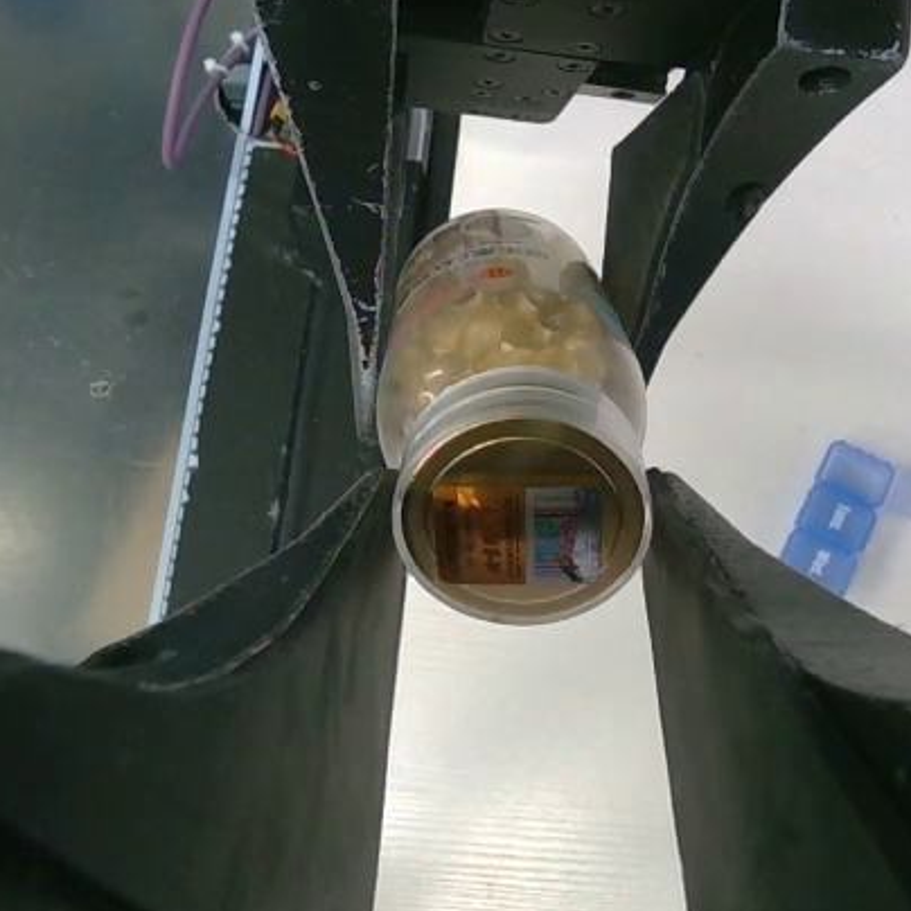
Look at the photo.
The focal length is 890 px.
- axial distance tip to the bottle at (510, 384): 0.4 inches
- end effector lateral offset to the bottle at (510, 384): 0.1 inches to the left
